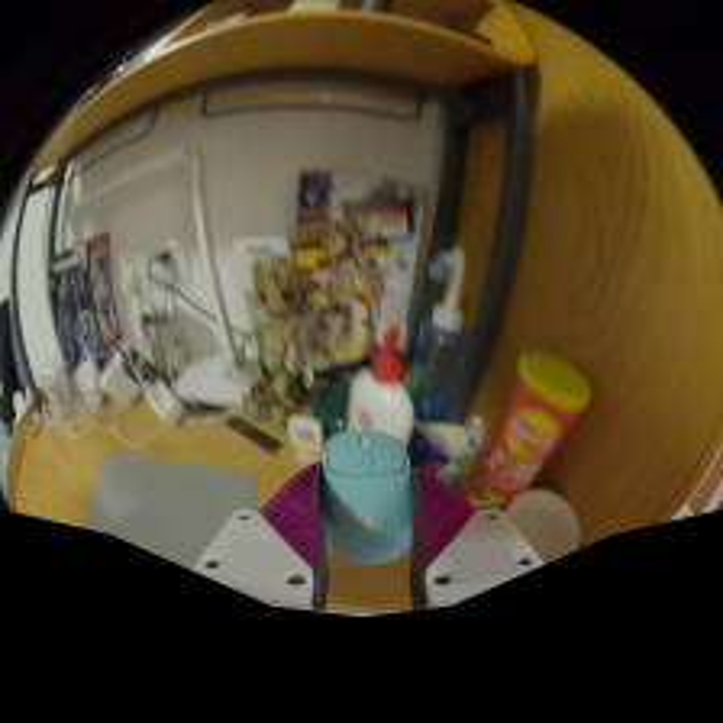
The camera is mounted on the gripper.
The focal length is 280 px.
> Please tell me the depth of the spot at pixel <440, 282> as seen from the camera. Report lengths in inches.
around 18.9 in
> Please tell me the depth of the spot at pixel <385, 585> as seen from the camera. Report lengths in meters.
around 0.214 m
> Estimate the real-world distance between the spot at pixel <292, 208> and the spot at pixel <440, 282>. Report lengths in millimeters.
around 289 mm
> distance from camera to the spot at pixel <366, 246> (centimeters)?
around 40.1 cm
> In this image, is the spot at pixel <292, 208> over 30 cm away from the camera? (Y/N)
Y
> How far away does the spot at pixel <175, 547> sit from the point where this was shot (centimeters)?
around 20.1 cm
